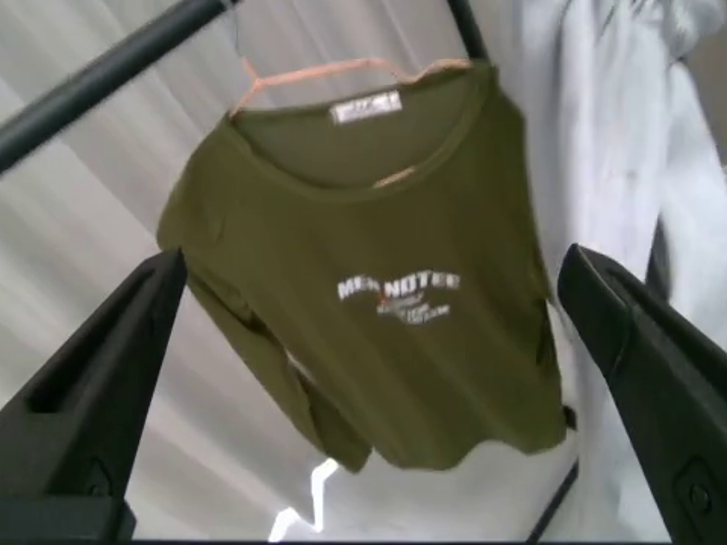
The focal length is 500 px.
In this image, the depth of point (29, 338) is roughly 82.8 cm.
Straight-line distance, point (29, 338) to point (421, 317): 71.4 cm.
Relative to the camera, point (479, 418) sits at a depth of 66.4 cm.
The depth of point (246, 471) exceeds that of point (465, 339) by 60.6 cm.
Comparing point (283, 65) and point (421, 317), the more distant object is point (283, 65).
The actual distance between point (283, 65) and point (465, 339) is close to 75.0 cm.
